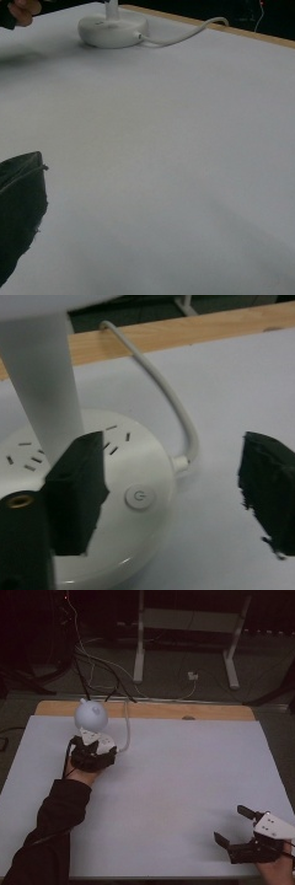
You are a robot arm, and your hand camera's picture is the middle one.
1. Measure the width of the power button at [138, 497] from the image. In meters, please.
0.016 m.
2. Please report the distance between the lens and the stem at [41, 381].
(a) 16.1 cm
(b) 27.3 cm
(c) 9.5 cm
c
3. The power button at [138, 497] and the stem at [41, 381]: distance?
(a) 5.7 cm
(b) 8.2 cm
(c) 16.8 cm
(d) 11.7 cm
b
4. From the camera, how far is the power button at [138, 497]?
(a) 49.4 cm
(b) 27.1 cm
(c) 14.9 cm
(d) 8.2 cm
c
